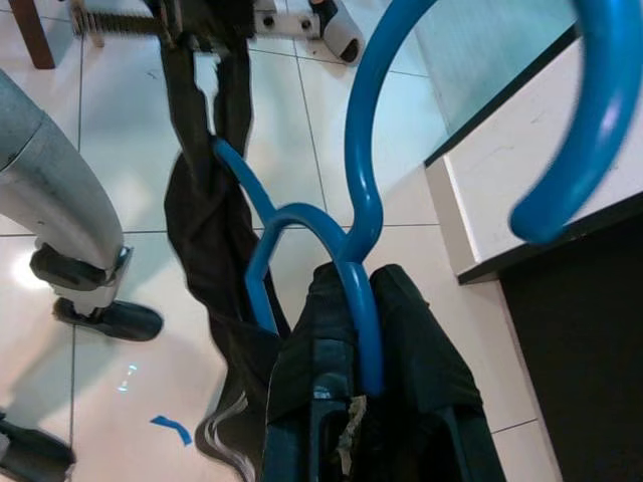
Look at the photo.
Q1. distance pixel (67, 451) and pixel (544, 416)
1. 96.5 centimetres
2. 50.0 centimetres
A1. 1

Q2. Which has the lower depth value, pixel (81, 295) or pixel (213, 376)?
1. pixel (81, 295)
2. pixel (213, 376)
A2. 1

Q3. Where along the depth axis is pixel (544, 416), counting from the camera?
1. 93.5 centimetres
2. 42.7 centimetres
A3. 1

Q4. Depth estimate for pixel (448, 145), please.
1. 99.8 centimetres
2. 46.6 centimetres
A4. 1

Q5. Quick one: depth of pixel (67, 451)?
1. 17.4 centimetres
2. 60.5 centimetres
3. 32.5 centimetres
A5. 2

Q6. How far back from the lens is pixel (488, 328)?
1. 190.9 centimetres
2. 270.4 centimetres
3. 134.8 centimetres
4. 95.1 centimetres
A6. 4

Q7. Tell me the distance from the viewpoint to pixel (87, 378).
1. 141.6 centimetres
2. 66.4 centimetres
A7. 2

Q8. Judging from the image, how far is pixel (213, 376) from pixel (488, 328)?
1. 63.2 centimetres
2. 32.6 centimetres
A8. 1

